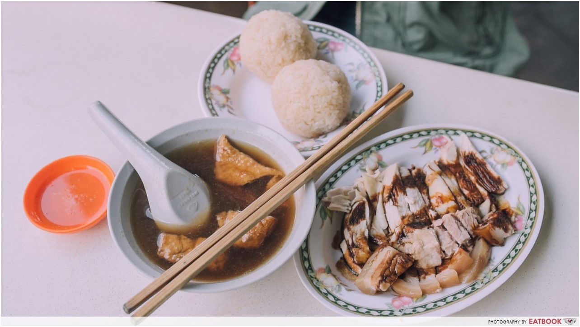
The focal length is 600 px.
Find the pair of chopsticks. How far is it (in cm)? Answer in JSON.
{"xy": [259, 208], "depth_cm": 42.5}
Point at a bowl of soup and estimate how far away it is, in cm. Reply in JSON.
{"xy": [231, 192], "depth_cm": 48.0}
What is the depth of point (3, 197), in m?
0.540
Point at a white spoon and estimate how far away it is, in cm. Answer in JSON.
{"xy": [158, 177], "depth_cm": 44.7}
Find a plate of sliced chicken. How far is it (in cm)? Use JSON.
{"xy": [421, 222], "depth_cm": 46.9}
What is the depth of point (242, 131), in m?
0.485
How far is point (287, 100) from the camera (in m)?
0.545
